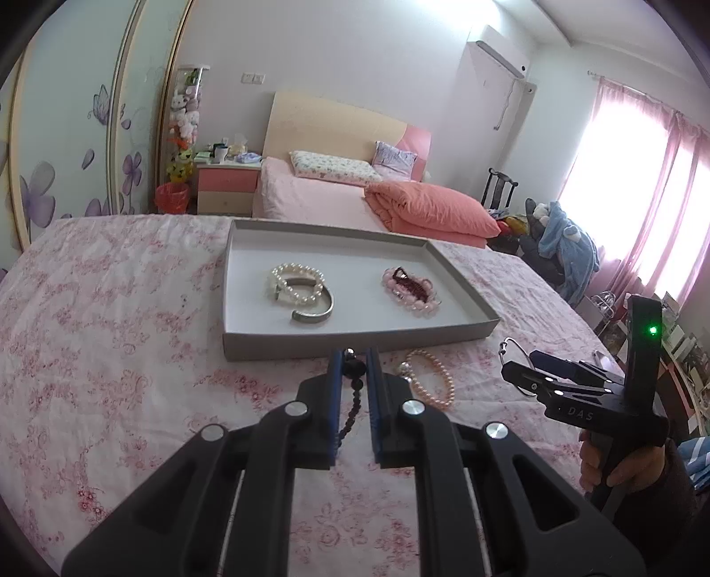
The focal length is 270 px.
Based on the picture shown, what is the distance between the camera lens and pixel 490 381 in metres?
0.276

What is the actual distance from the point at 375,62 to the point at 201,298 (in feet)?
7.941

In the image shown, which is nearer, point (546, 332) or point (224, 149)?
point (546, 332)

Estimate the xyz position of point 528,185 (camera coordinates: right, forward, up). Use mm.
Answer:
(1921, 2392, 1141)

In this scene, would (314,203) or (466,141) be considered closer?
(314,203)

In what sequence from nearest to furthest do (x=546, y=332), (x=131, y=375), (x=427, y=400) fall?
1. (x=131, y=375)
2. (x=427, y=400)
3. (x=546, y=332)

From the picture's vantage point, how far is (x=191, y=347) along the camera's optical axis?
206 mm

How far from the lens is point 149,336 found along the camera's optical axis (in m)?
0.195

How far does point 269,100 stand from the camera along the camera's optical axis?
1.671 metres

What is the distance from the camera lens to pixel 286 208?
1.257 m

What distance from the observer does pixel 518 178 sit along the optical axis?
8.240 feet

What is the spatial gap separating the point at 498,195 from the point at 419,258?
2.578m

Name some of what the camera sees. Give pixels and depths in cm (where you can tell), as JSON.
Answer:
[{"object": "silver cuff", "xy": [302, 293], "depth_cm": 30.5}, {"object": "pink pearl bracelet", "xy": [433, 377]}, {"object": "flowered pink cloth", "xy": [111, 333]}, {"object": "grey tray", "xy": [355, 342], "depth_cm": 24.1}, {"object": "black bead bracelet", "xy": [356, 368]}, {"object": "nightstand", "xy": [226, 187], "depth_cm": 168.4}]

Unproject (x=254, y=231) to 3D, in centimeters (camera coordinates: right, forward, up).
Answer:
(-13.7, 35.5, 8.0)

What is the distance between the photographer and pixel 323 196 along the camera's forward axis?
150.9 centimetres

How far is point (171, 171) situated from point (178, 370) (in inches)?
80.59

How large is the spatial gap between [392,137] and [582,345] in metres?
2.269

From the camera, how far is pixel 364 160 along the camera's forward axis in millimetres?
2196
